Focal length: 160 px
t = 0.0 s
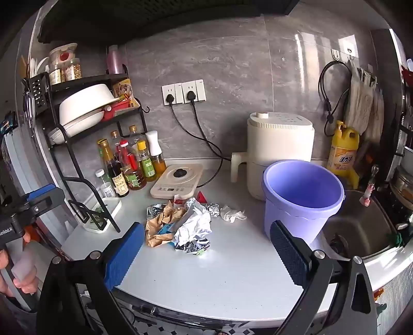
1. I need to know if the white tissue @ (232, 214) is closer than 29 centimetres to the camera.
no
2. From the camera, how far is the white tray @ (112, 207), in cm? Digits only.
52.5
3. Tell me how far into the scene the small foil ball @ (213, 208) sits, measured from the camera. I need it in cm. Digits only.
45.2
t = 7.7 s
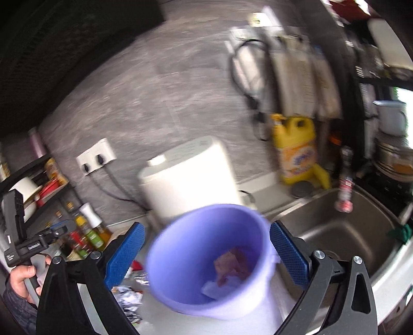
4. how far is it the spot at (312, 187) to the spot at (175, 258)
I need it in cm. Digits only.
43.9
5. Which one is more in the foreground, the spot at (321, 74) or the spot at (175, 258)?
spot at (175, 258)
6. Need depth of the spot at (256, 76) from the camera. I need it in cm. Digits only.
40.2
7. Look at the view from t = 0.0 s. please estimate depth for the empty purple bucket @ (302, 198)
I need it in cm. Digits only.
39.6
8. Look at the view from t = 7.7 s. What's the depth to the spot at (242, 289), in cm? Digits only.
12.9
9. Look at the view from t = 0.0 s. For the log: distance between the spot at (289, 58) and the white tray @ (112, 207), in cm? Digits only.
87.1
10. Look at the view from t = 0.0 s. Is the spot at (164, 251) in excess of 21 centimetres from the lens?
yes
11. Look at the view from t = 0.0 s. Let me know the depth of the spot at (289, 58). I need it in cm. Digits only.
40.1
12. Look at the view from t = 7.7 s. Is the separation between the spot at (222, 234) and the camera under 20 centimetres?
no
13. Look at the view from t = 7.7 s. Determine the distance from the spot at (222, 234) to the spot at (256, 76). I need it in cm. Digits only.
45.4
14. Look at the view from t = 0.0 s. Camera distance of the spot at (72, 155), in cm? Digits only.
30.2
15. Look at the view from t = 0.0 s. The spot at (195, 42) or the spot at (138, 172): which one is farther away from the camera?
spot at (138, 172)
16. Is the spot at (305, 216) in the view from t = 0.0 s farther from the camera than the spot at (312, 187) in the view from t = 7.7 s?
no
